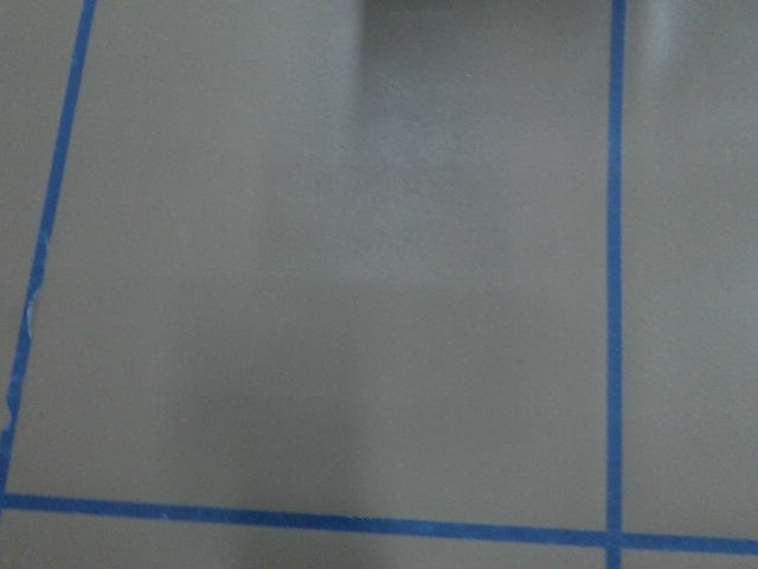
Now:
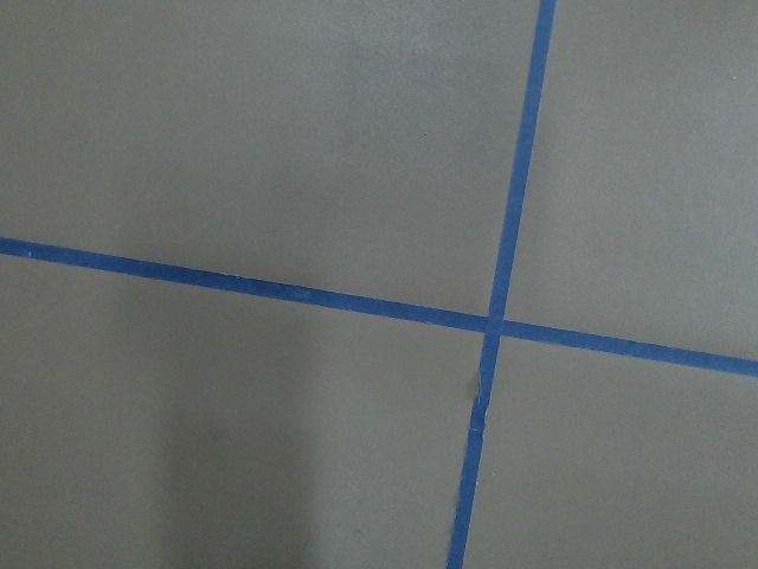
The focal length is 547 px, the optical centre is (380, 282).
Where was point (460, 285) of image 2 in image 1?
[574, 502]
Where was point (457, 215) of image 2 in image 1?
[561, 433]
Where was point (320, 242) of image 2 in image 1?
[435, 474]
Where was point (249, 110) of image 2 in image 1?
[356, 356]
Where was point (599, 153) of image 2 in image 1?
[684, 358]
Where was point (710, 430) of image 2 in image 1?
out of view
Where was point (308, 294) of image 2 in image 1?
[430, 527]
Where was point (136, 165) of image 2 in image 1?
[258, 418]
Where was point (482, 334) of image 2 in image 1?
[604, 549]
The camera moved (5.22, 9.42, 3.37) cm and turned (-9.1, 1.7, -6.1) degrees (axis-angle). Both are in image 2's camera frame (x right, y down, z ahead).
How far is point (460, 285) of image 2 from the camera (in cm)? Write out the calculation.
Same point in image 1: (574, 502)
Lens distortion: small
Without the rotation = (574, 502) rotated by (9.1, -1.7, 6.1) degrees = (528, 422)
Disparity in y = 422 - 285 = 137 px
Pixels from centre = 422 - 282 = 140 px
Depth = (focal length * move down - pixels from centre * move ahead) / disparity = (547 * 9.42 - 140 * 3.37) / 137 = (5152.74 - 471.8) / 137 = 4680.94 / 137 = 34.2 cm
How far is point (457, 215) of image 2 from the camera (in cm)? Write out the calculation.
Same point in image 1: (561, 433)
Lens distortion: small
Without the rotation = (561, 433) rotated by (9.1, -1.7, 6.1) degrees = (526, 359)
Disparity in y = 359 - 215 = 144 px
Pixels from centre = 359 - 282 = 77 px
Depth = (focal length * move down - pixels from centre * move ahead) / disparity = (547 * 9.42 - 77 * 3.37) / 144 = (5152.74 - 259.49) / 144 = 4893.25 / 144 = 34.0 cm
